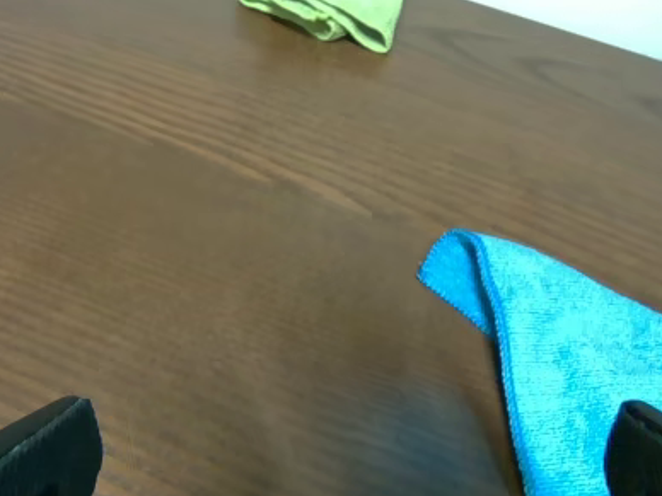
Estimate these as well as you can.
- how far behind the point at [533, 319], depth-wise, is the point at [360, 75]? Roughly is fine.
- About 0.16 m further away.
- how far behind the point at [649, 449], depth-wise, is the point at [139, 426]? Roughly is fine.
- About 0.14 m further away.
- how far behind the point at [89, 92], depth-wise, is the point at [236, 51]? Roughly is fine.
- About 0.06 m further away.
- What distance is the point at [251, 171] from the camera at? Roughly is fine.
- Depth: 0.33 m.
